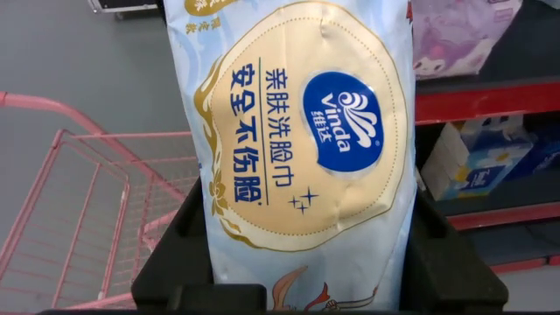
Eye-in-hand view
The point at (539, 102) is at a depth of 38 centimetres.
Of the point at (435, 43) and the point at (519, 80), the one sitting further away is the point at (519, 80).
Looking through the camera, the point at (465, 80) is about 38 centimetres away.
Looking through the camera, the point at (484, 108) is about 38 centimetres away.
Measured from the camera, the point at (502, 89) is 37 centimetres away.
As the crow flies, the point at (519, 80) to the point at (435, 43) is 15 centimetres.
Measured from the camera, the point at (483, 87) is 37 centimetres away.
